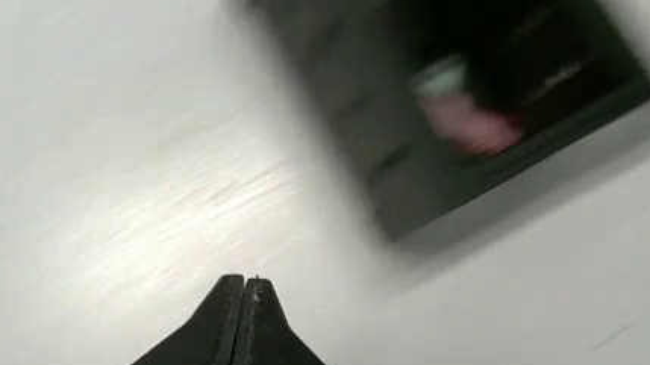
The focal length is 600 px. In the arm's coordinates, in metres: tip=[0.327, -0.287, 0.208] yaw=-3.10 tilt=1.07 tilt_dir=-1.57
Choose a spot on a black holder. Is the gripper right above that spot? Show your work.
Black holder: pixel (400, 158)
Going straight down, the gripper lands at: (235, 315)
Gap right in the image ≈ 0.077 m
Gap up in the image ≈ 0.072 m
Image right, in the arm's axes = (cos(yaw), sin(yaw)) = (cos(-3.10), sin(-3.10)) = (-0.999, -0.042)
Image up, in the arm's axes = (-sin(yaw), cos(yaw)) = (0.042, -0.999)
Move = gap right * image right + gap up * image up = 0.077 * (-0.999, -0.042) + 0.072 * (0.042, -0.999) = (-0.074, -0.075) m
Target = tip + move = (0.327, -0.287) + (-0.074, -0.075) = (0.253, -0.362) m
Distance to move = sqrt((-0.074)^2 + (-0.075)^2) = 0.105 m
Lined up (within 0.02 m)? 0.105 >= 0.02, so no
